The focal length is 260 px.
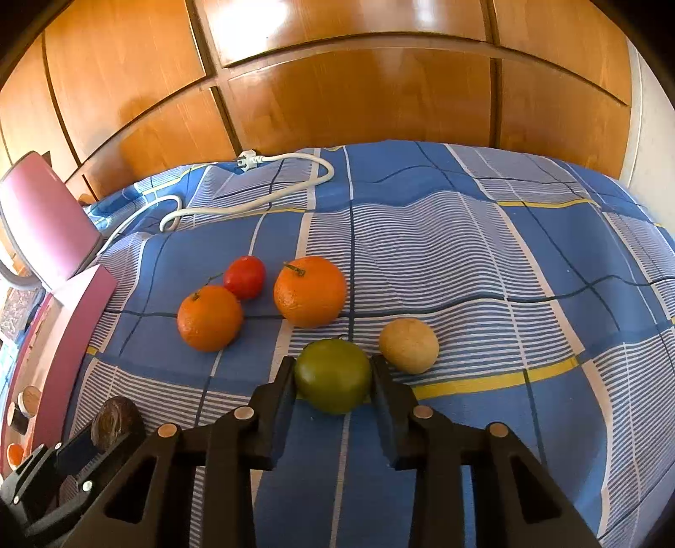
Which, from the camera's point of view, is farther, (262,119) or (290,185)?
(262,119)

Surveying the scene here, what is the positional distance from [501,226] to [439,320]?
0.351 ft

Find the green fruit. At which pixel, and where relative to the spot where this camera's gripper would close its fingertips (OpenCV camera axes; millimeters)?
(332,375), offset (-1, -5, -32)

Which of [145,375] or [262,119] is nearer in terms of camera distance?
[145,375]

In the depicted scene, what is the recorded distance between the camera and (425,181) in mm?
213

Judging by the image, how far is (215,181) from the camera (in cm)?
30.3

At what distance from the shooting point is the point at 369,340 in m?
0.131

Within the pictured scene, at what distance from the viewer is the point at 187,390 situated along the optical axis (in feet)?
0.414

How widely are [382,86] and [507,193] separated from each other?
0.688 ft

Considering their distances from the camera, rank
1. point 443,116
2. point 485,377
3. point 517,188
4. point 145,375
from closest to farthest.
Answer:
point 485,377 → point 145,375 → point 517,188 → point 443,116

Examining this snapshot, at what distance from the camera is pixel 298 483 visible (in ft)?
0.289

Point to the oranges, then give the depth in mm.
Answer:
[309, 291], 125 mm

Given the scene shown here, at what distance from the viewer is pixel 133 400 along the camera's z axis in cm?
12.2

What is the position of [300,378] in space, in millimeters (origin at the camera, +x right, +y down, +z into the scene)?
(-13, 35, 102)

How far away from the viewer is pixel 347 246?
0.179m

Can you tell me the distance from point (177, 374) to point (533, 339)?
8.13 inches

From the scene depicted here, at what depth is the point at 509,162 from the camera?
238 millimetres

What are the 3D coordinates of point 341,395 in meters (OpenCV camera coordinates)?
(0.004, 0.040, 0.096)

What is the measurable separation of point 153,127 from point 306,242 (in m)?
0.368
